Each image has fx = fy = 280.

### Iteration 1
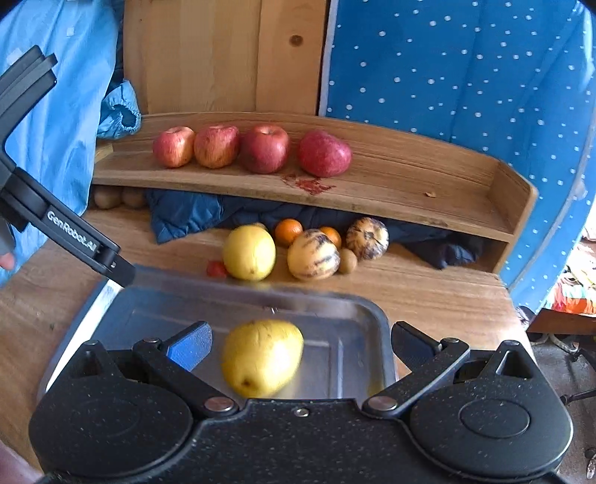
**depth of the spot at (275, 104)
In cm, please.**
roughly 35.7 centimeters


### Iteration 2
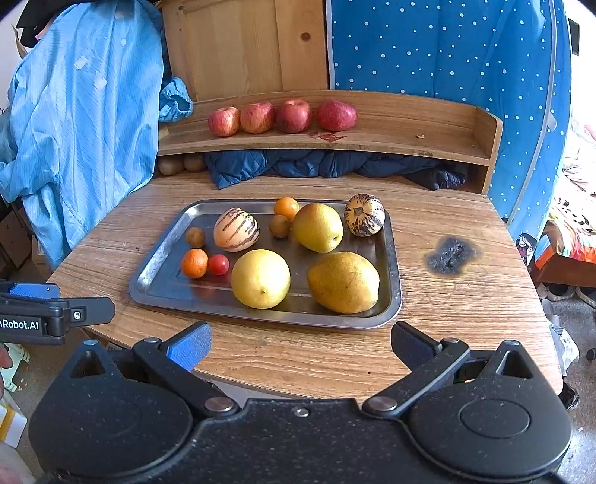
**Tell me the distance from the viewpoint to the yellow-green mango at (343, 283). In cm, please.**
roughly 23.2 centimeters

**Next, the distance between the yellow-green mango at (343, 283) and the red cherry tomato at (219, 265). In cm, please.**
roughly 14.4 centimeters

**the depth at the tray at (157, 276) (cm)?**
roughly 31.5 centimeters

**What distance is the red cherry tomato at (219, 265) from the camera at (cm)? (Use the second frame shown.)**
roughly 30.0 centimeters

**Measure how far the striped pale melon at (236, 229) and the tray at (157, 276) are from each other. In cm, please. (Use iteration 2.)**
roughly 12.0 centimeters

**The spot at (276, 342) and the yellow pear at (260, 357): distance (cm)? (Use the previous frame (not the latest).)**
roughly 1.6 centimeters

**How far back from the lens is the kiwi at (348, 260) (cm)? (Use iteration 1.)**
roughly 30.4 centimeters

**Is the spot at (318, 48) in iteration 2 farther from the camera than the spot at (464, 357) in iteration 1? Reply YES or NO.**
YES

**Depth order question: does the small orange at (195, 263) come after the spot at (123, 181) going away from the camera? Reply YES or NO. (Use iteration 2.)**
NO

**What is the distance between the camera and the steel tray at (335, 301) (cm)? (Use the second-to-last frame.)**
roughly 26.4 centimeters

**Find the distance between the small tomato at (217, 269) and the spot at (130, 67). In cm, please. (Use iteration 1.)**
roughly 40.3 centimeters

